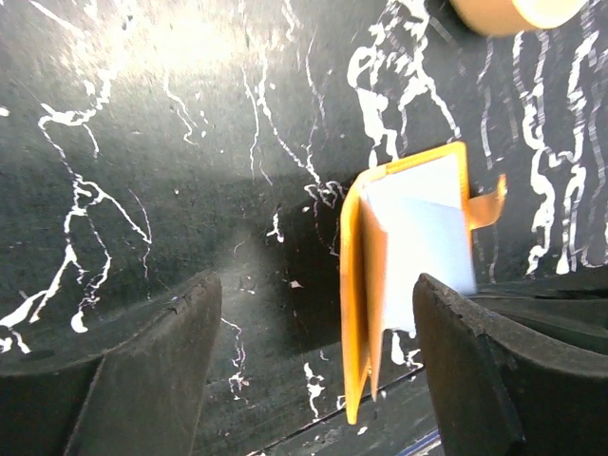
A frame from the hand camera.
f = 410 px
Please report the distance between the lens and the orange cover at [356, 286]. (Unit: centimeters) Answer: 19.2 centimeters.
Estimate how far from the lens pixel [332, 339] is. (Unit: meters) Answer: About 0.252 meters from the camera.
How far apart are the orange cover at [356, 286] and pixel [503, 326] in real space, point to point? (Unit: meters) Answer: 0.102 meters
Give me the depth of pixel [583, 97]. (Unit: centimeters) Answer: The depth is 30.5 centimeters.
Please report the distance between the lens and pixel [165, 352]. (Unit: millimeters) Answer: It's 99 millimeters away.
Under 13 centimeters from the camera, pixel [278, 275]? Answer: No
